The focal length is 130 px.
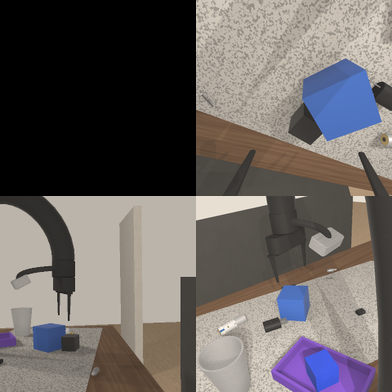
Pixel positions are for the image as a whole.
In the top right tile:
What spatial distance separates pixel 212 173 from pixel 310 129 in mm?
544

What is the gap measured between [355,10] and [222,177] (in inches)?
25.72

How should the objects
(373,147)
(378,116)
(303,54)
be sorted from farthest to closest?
1. (373,147)
2. (303,54)
3. (378,116)

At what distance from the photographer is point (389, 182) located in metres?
0.271

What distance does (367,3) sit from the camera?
135mm

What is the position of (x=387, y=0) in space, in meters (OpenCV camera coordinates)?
(0.105, -0.109, 0.131)

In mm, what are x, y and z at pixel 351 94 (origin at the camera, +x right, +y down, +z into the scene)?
(56, -3, 117)

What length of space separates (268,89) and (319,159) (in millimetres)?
179

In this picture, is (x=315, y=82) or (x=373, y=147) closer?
(x=315, y=82)

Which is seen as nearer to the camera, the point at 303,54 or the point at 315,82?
the point at 315,82

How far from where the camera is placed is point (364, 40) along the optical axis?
15.1cm

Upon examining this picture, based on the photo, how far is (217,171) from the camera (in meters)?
0.527

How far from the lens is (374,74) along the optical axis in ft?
0.551

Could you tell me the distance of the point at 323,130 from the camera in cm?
14.0

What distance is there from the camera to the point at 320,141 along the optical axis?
232 millimetres

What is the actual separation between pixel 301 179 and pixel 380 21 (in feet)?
2.078

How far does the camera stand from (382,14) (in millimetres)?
137
